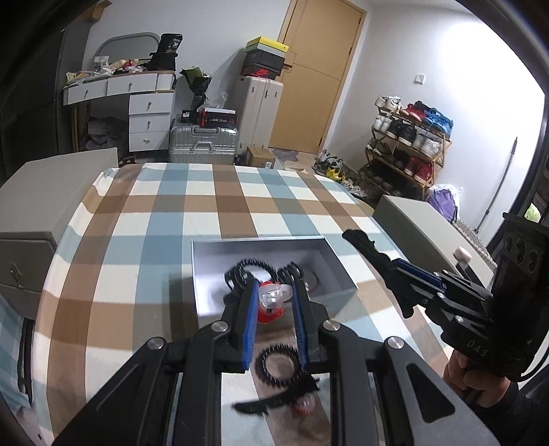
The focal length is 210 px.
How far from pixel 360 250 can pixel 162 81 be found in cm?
165.9

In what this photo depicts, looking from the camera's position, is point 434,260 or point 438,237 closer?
point 434,260

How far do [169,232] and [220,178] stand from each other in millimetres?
227

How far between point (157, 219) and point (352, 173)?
80.91 inches

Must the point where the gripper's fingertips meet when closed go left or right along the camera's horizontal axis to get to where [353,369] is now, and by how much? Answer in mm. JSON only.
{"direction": "right", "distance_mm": 25}

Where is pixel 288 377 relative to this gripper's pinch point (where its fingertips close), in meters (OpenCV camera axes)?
(0.014, 0.119, 0.060)

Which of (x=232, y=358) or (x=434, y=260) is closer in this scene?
(x=232, y=358)

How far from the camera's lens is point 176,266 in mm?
270

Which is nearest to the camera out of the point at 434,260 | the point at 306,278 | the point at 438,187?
the point at 306,278

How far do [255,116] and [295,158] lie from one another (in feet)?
2.567

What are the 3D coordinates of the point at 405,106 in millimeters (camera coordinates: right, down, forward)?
(1182, -1162, 1376)

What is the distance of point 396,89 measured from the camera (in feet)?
4.605

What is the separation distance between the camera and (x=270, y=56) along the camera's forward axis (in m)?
1.230

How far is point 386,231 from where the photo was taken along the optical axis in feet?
1.868

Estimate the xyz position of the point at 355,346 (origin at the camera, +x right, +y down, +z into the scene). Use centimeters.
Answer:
(2.9, 4.0, 6.5)

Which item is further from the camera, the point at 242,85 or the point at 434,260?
the point at 242,85

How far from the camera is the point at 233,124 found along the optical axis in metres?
1.282

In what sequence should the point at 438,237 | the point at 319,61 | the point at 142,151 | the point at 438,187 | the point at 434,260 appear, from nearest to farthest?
the point at 434,260 < the point at 438,237 < the point at 438,187 < the point at 142,151 < the point at 319,61

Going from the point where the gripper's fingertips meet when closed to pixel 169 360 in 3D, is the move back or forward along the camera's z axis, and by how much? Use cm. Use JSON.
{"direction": "back", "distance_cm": 7.1}

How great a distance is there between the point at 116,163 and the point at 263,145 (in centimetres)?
138.7

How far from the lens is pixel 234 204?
1.372 feet

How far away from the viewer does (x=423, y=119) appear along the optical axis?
104.3 centimetres

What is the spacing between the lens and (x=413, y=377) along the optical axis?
0.156ft

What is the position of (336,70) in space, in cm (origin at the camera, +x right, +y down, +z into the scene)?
(69.2, -184.8, 178.1)

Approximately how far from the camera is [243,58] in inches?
56.74

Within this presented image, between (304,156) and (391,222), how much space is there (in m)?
1.942

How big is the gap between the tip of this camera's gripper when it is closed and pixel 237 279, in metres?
0.103
